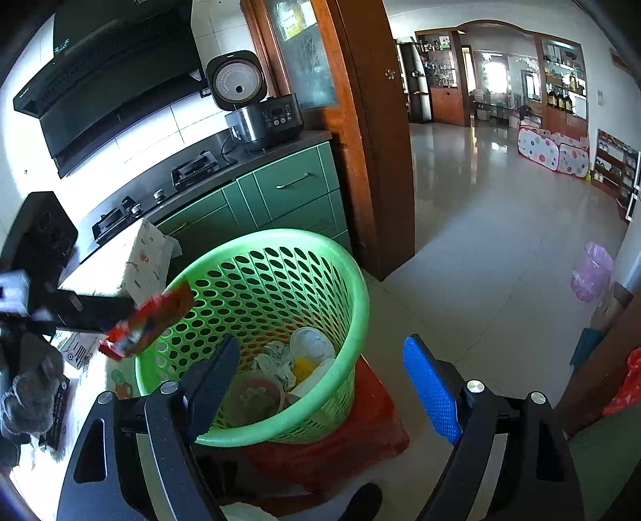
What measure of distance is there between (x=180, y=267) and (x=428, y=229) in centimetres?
142.2

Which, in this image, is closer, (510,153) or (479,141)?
(510,153)

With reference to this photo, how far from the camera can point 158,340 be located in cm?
25.1

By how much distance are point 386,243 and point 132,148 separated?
1.375 metres

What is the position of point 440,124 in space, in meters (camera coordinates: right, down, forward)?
(2.396, -2.942, 3.814)

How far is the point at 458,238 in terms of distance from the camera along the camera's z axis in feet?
4.461

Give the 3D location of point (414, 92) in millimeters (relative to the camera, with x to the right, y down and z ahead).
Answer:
(1822, -3481, 3561)

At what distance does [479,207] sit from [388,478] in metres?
1.823

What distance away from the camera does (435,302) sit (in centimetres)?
107.3

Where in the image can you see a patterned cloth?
(120, 273)

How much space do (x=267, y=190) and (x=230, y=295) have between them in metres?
0.583

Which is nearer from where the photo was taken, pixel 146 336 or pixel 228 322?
pixel 146 336

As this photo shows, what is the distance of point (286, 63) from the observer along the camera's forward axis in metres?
0.859

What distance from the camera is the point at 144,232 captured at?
21.21 inches

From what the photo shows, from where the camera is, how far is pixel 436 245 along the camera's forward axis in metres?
1.355

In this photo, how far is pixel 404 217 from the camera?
43.97 inches

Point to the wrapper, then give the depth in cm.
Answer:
[148,321], 17.4 cm

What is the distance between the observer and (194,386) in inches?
2.90

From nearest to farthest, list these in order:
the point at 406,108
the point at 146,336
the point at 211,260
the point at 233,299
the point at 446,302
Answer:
1. the point at 146,336
2. the point at 211,260
3. the point at 233,299
4. the point at 406,108
5. the point at 446,302

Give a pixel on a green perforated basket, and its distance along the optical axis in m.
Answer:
(353,289), 0.219 m

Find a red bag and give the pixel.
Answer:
(361,441)
